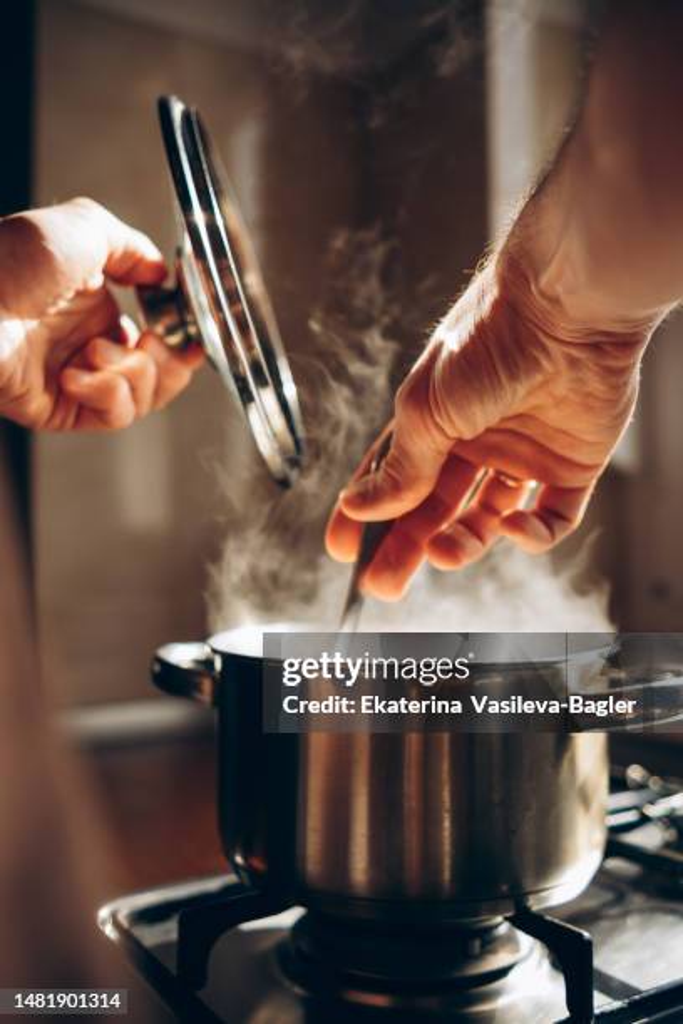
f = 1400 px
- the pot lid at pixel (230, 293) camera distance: 64.4 cm
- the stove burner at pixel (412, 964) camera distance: 59.9 cm
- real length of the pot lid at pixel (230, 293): 18.9 cm
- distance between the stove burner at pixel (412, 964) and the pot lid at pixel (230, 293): 30.9 cm
